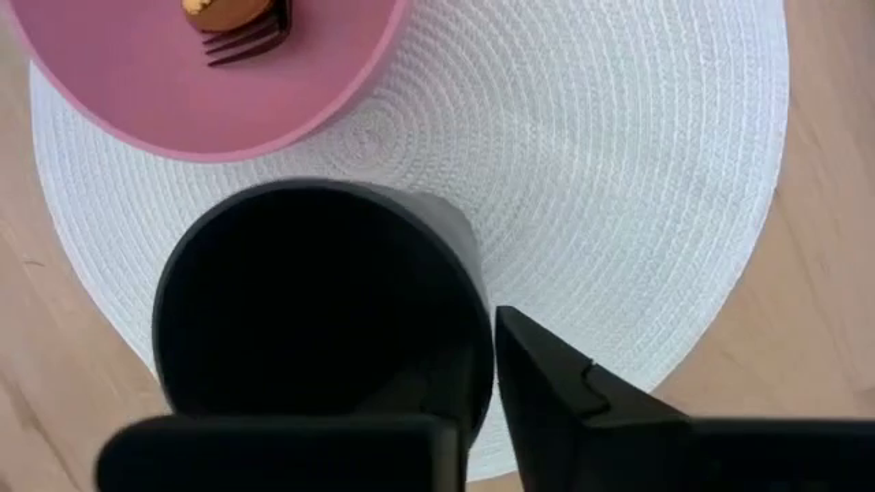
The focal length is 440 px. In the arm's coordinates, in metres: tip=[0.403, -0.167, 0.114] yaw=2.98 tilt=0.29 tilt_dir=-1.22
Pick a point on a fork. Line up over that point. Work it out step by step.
Fork: pixel (268, 29)
Spot straight below the gripper: (492, 270)
Error right in the image ≈ -0.096 m
Error up in the image ≈ 0.104 m
Image right, in the arm's axes = (cos(yaw), sin(yaw)) = (cos(2.98), sin(2.98)) = (-0.987, 0.161)
Image up, in the arm's axes = (-sin(yaw), cos(yaw)) = (-0.161, -0.987)
Move = error right × image right + error up × image up = -0.096 × (-0.987, 0.161) + 0.104 × (-0.161, -0.987) = (0.078, -0.118) m
Target = tip + move = (0.403, -0.167) + (0.078, -0.118) = (0.481, -0.285) m
Length of the move = √(0.078² + (-0.118)²) = 0.141 m
Lined up before moving (within 0.02 m)? 0.141 ≥ 0.02, so no
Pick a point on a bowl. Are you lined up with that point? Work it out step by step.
Bowl: pixel (116, 49)
Spot straight below the gripper: (492, 270)
Error right in the image ≈ -0.149 m
Error up in the image ≈ 0.090 m
Image right, in the arm's axes = (cos(yaw), sin(yaw)) = (cos(2.98), sin(2.98)) = (-0.987, 0.161)
Image up, in the arm's axes = (-sin(yaw), cos(yaw)) = (-0.161, -0.987)
Move = error right × image right + error up × image up = -0.149 × (-0.987, 0.161) + 0.090 × (-0.161, -0.987) = (0.133, -0.113) m
Target = tip + move = (0.403, -0.167) + (0.133, -0.113) = (0.536, -0.280) m
Length of the move = √(0.133² + (-0.113)²) = 0.175 m
Lined up (within 0.02 m)? 0.175 ≥ 0.02, so no
